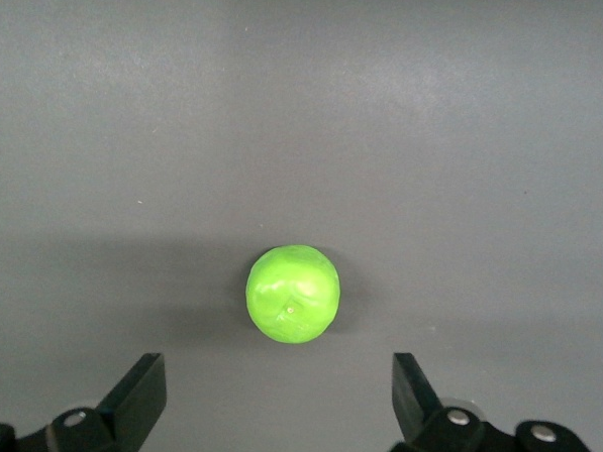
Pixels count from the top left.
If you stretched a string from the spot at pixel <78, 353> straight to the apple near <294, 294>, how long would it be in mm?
Best guess: 242 mm.

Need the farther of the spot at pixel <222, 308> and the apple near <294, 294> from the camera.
The spot at pixel <222, 308> lies farther out.

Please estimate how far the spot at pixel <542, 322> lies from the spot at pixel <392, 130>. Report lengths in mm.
Just about 229 mm.

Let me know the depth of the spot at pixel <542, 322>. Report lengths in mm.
Roughly 365 mm.

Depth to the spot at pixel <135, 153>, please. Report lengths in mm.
Depth: 342 mm.

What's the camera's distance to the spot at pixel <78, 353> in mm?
I'd say 378 mm.

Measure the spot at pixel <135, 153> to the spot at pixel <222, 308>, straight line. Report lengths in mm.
Best guess: 160 mm.

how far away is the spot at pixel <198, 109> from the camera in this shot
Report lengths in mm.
Maybe 334 mm.

